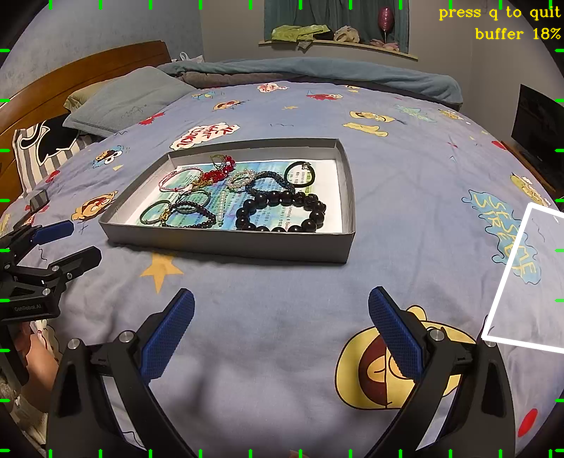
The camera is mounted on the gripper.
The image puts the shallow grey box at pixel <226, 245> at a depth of 18.1 cm.
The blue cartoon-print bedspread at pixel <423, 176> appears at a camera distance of 26.5 cm.
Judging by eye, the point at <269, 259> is 18.4 cm from the camera.
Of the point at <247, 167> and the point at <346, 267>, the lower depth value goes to the point at <346, 267>.
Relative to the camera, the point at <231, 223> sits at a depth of 22.7 cm.
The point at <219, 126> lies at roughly 48.3 cm from the camera.
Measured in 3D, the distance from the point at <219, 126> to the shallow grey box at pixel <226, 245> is 42.1 cm.
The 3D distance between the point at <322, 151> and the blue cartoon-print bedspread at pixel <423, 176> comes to 16.0 cm.
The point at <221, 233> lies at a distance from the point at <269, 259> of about 4.5 cm.
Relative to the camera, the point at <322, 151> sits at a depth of 29.7 cm.
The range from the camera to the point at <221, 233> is 17.0 cm.
